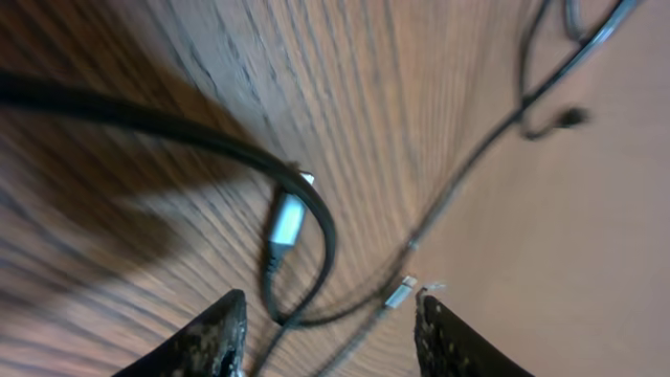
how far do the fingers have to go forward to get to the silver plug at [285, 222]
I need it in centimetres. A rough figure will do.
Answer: About 3 centimetres
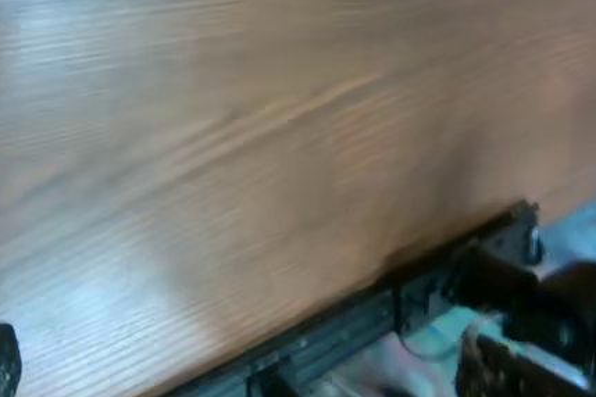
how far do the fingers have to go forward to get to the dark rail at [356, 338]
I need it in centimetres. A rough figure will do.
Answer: About 26 centimetres
